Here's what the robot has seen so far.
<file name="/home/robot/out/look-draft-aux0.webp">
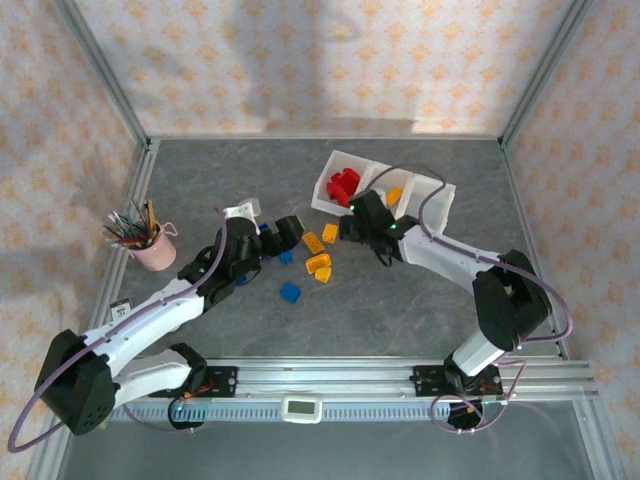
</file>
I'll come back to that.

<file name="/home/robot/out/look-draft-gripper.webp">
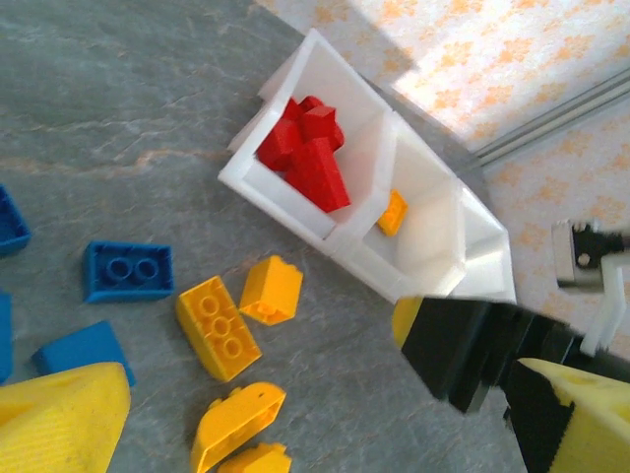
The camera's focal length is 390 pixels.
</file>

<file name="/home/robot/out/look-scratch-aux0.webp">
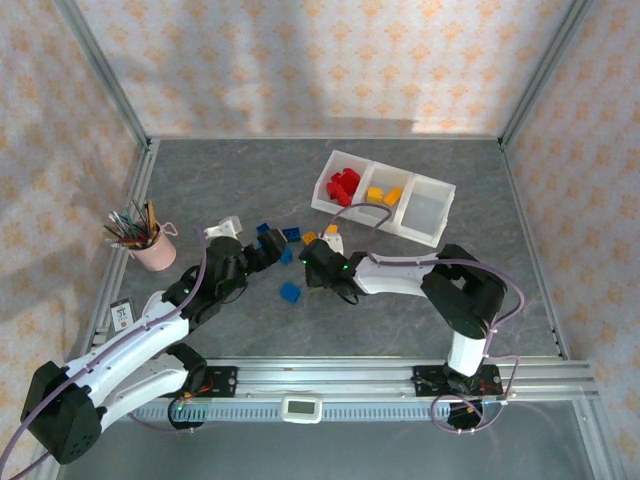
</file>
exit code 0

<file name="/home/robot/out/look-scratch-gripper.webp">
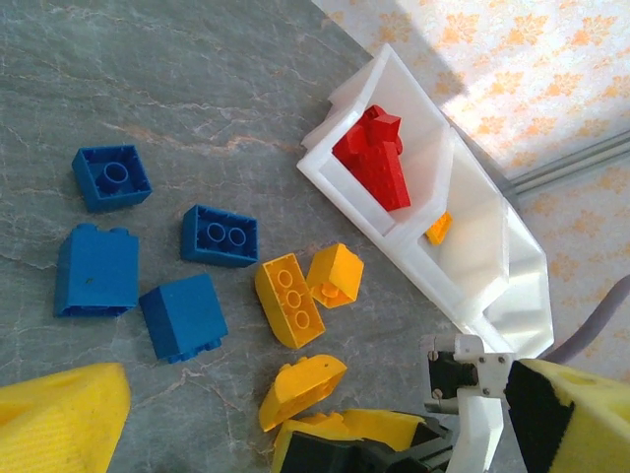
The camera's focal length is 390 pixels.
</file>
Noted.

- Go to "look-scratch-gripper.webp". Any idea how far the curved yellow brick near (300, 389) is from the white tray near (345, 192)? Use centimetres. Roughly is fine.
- Around 17 cm.
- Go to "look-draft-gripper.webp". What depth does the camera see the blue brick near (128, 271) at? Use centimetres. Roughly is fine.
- 23 cm or so.
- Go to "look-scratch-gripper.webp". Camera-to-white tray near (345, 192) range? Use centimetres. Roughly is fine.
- It's 34 cm away.
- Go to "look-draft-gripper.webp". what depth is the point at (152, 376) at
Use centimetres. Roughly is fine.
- The camera is 24 cm from the point at (152, 376).
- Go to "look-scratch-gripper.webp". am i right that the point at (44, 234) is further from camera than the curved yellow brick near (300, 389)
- No.
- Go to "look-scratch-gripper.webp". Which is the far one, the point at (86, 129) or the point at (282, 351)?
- That would be the point at (282, 351).
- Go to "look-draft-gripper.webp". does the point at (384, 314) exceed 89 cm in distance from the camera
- No.
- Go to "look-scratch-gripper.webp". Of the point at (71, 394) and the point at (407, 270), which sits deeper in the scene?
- Farther: the point at (407, 270)
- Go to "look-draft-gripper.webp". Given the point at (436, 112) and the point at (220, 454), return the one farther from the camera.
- The point at (436, 112) is further.
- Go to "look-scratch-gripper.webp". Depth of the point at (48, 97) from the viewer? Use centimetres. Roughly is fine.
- It's roughly 23 cm from the lens.
